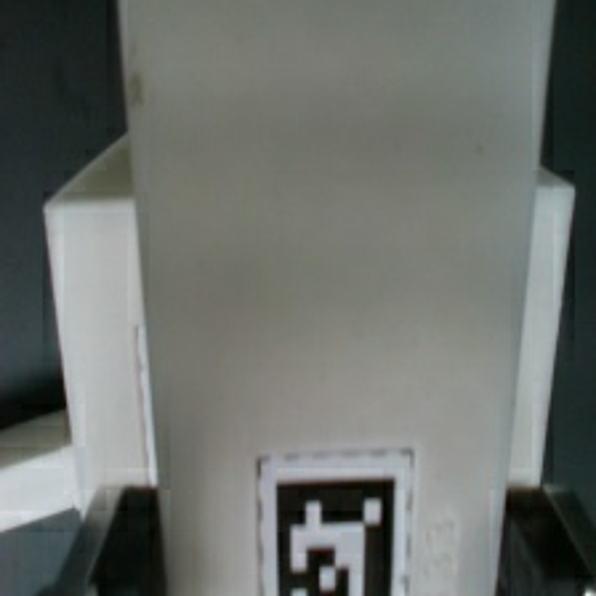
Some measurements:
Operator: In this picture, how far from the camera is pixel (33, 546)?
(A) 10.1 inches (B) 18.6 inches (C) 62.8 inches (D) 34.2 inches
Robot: A
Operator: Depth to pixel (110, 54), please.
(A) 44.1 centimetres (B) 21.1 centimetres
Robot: B
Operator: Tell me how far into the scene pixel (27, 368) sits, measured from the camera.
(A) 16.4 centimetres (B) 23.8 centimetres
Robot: B
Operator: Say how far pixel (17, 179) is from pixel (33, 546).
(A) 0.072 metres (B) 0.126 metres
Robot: B
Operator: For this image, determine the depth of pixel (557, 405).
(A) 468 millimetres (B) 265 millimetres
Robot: B
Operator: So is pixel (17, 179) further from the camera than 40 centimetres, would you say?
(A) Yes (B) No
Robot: B
